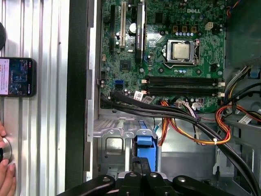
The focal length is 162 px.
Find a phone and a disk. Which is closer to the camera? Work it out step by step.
Phone: at (17, 77), depth ≈ 32.3 cm
Disk: at (146, 149), depth ≈ 18.1 cm
Depths: 18.1 < 32.3
Closer to the camera: disk
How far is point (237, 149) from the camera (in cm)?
33.0
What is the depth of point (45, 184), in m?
0.341
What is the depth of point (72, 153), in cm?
16.4
